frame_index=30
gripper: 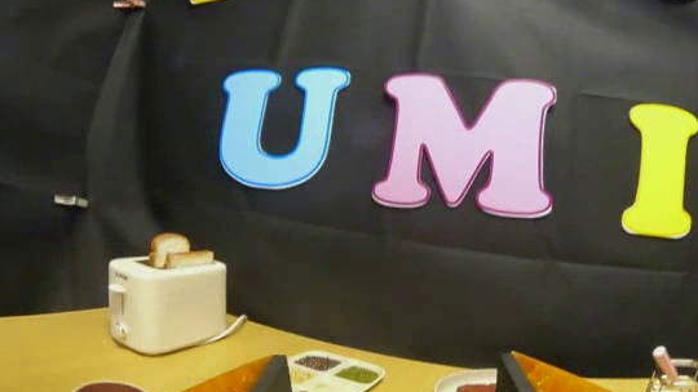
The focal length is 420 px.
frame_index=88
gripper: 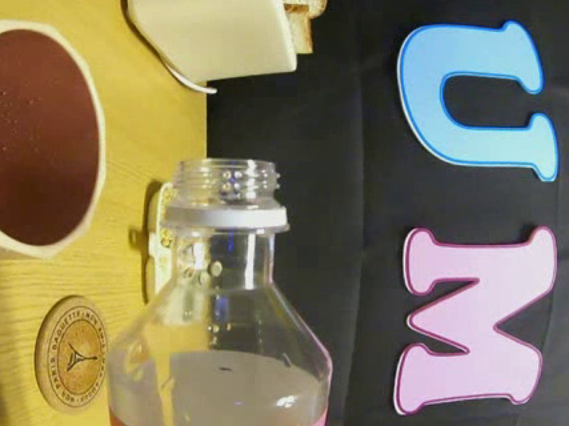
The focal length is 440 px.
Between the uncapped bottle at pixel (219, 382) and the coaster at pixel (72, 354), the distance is eighteen centimetres.
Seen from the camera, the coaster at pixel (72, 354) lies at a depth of twenty-two centimetres.
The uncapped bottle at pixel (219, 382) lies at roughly nine centimetres from the camera.
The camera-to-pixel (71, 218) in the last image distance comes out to eleven centimetres.
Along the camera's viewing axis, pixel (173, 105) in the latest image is fifty-one centimetres out.
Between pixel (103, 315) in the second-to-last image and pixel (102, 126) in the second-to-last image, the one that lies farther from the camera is pixel (102, 126) in the second-to-last image.
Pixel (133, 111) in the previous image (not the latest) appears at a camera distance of one hundred fifteen centimetres.
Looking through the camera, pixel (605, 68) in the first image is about seventy centimetres away.
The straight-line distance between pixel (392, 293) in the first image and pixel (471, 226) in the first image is twenty-one centimetres.
